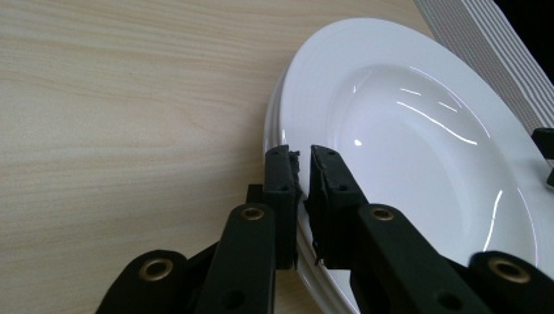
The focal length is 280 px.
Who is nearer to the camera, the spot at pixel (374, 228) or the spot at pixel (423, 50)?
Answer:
The spot at pixel (374, 228)
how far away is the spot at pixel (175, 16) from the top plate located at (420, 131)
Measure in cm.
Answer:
19.1 centimeters
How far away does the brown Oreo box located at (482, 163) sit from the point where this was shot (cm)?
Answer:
There isn't a brown Oreo box in this view.
